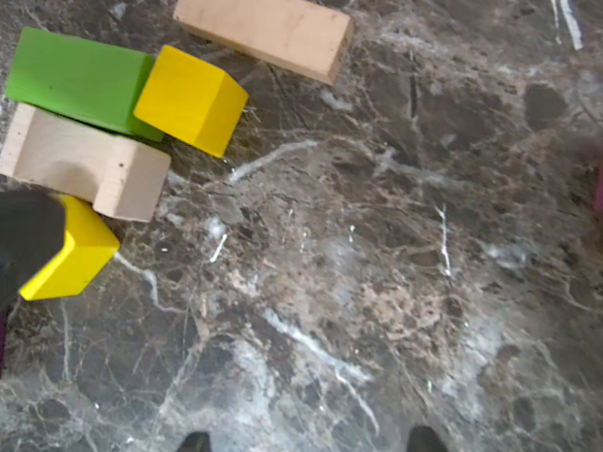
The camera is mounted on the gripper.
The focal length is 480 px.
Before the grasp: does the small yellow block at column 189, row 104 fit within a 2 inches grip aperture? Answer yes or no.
yes
